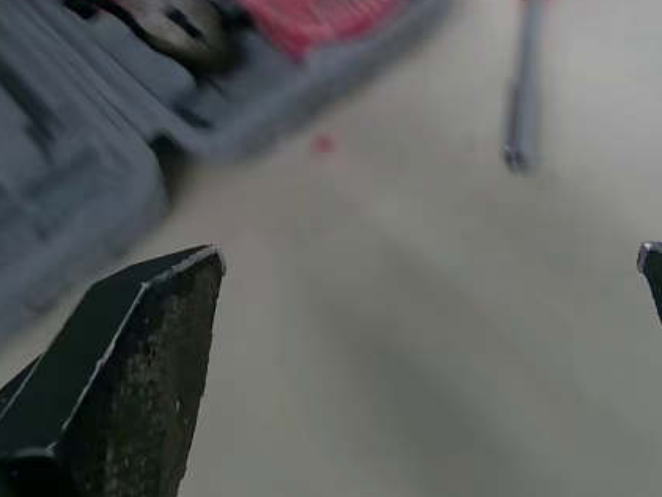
Q1. Need to know the nearer one: the spot at <378, 274> or the spot at <46, 57>.
A1. the spot at <378, 274>

Q2. Need to know the nearer one: the spot at <516, 139> or the spot at <167, 324>.
A2. the spot at <167, 324>

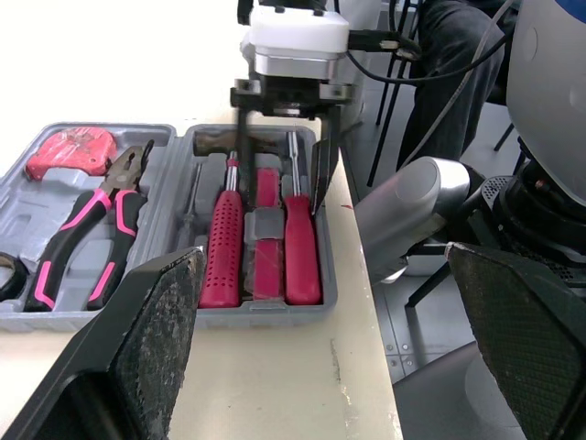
Q3. Need to know the nearer one: the spot at <261, 278> or the spot at <215, 193>.
A3. the spot at <261, 278>

Q4. Need to know the nearer one: the spot at <244, 247> or the spot at <475, 182>.
A4. the spot at <244, 247>

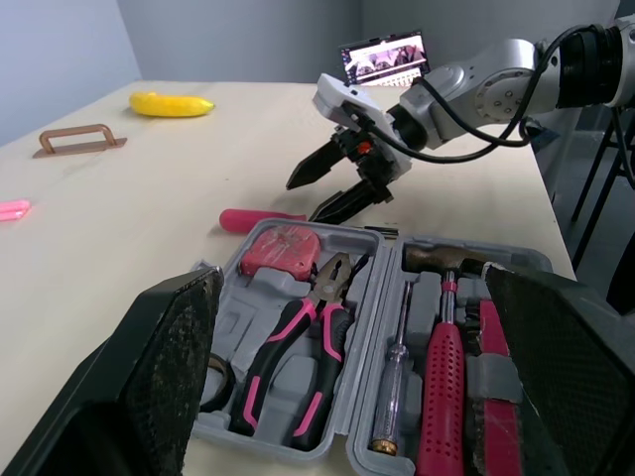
Q5. Need to know the nearer one: the spot at <385, 429> or the spot at <133, 319>.
A5. the spot at <133, 319>

Q6. Need to know the nearer one: the spot at <326, 344> or the spot at <309, 185>.
A6. the spot at <326, 344>

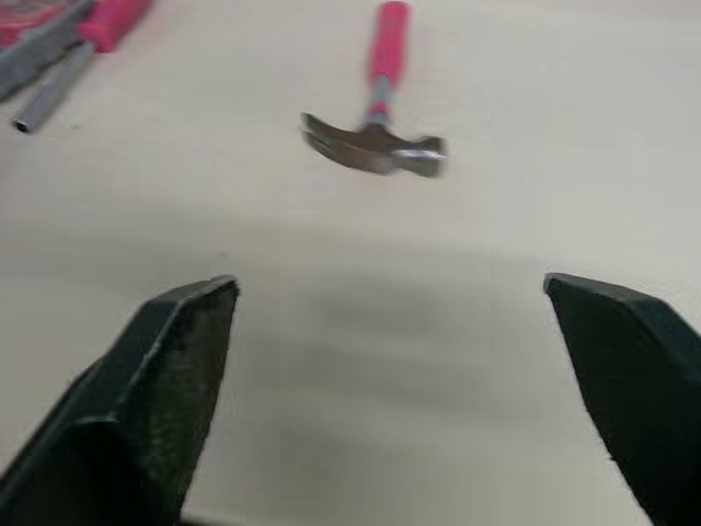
Q7. Need to know the nearer one: the spot at <615, 396> or the spot at <57, 101>.
A7. the spot at <615, 396>

Q8. Need to know the nearer one: the spot at <374, 170> or the spot at <616, 290>.
A8. the spot at <616, 290>

